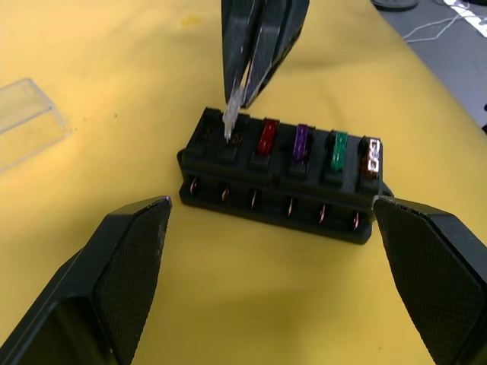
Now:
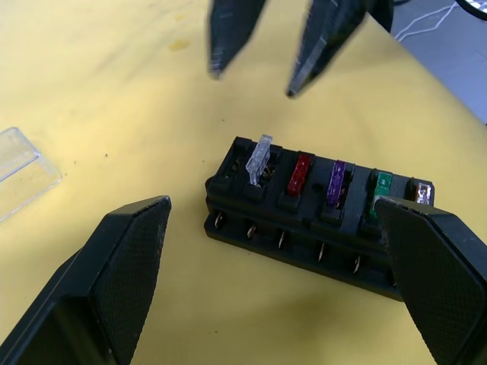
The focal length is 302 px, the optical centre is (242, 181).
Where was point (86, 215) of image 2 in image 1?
[94, 166]
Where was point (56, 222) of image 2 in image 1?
[65, 170]
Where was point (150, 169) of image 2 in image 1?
[156, 132]
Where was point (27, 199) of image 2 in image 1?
[38, 147]
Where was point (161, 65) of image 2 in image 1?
[172, 38]
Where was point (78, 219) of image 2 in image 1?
[86, 169]
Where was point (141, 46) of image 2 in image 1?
[153, 17]
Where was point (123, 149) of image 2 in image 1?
[132, 111]
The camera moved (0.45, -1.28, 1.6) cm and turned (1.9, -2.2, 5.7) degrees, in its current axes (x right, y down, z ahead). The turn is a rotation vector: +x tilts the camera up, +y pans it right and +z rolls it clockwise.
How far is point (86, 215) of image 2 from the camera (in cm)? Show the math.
Match in image 1: (94, 166)
Lens distortion: small
Corrected for the turn = (94, 166) rotated by (-1.9, 2.2, -5.7) degrees = (108, 190)
Disparity in y = 190 - 215 = -25 px
Pixels from centre = 190 - 181 = 9 px
Depth = (focal length × move down - pixels from centre × move ahead) / disparity = (302 × (-1.28) - 9 × 1.6) / (-25) = (-386.56 - 14.4) / (-25) = -400.96 / (-25) = 16.0 cm
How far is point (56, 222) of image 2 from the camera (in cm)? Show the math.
Match in image 1: (65, 170)
Lens distortion: small
Corrected for the turn = (65, 170) rotated by (-1.9, 2.2, -5.7) degrees = (80, 197)
Disparity in y = 197 - 222 = -25 px
Pixels from centre = 197 - 181 = 16 px
Depth = (focal length × move down - pixels from centre × move ahead) / disparity = (302 × (-1.28) - 16 × 1.6) / (-25) = (-386.56 - 25.6) / (-25) = -412.16 / (-25) = 16.5 cm
